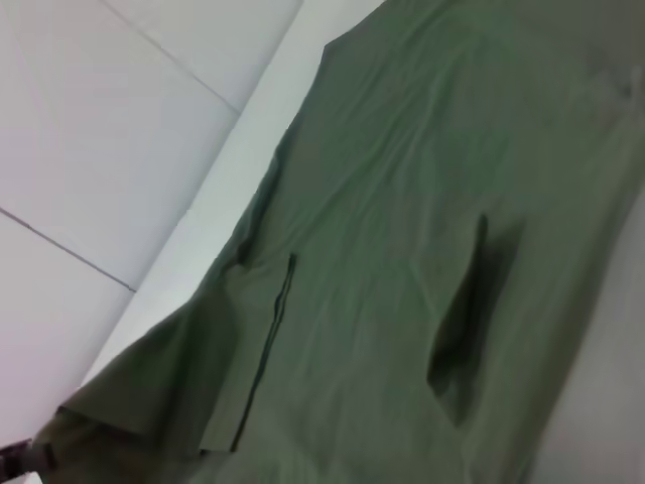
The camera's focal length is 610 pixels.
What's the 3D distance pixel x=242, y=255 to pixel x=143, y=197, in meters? 0.428 m
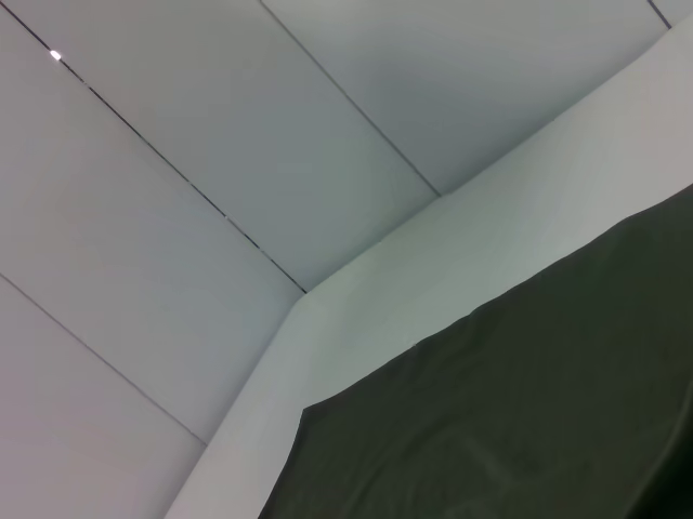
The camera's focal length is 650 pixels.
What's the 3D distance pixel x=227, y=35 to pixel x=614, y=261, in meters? 0.706 m
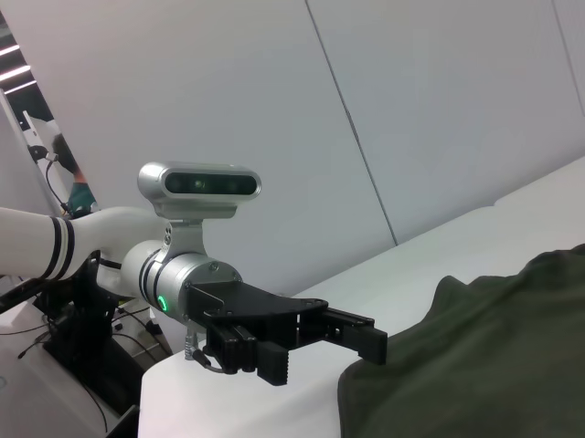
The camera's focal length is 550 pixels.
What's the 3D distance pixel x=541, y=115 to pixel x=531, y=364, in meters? 0.600 m
